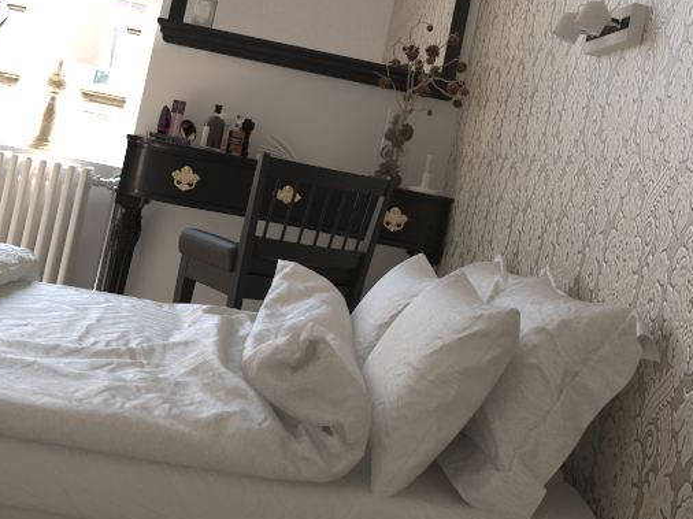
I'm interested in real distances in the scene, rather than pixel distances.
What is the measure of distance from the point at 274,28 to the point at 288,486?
2.83 m

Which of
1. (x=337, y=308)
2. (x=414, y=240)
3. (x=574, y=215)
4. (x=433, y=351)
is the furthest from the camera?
(x=414, y=240)

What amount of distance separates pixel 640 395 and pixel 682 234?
9.9 inches

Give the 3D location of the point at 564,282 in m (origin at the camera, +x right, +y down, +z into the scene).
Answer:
(0.43, 0.05, 2.38)

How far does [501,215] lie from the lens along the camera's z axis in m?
3.17

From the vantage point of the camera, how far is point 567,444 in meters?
1.80

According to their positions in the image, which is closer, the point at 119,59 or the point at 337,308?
the point at 337,308

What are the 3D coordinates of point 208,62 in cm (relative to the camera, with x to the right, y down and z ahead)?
(-50, -71, 434)

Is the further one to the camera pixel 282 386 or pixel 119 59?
pixel 119 59

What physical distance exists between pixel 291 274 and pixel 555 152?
2.13 feet

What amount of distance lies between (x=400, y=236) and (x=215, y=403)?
2.19 m

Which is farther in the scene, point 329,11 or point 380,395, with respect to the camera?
point 329,11

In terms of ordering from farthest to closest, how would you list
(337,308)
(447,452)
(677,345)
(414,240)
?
(414,240) > (337,308) > (447,452) > (677,345)

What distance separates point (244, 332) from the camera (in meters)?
2.59

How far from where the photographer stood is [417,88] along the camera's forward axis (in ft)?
13.3

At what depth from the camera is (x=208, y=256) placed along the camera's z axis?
138 inches

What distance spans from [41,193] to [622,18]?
2.58 m

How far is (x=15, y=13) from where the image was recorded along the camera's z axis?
14.9 feet

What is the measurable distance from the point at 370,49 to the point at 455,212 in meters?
0.76

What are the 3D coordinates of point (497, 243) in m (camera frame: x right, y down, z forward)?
(0.39, -0.04, 3.16)

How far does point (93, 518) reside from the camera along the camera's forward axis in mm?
1735

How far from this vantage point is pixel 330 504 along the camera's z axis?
1.75 meters

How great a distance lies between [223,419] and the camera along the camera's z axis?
1.77 m
